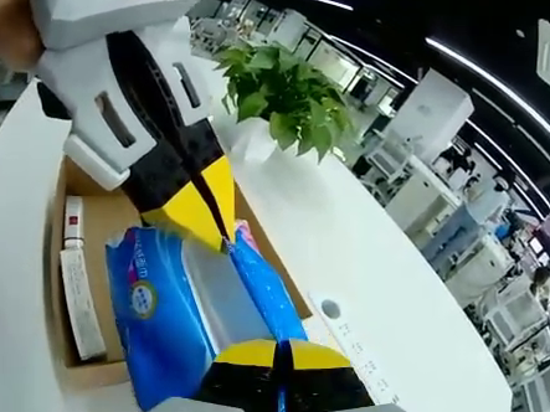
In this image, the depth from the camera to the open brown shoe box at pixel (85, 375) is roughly 5.3 inches.
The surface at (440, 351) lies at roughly 18.6 inches from the camera.
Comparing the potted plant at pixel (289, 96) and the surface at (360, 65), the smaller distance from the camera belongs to the potted plant at pixel (289, 96).
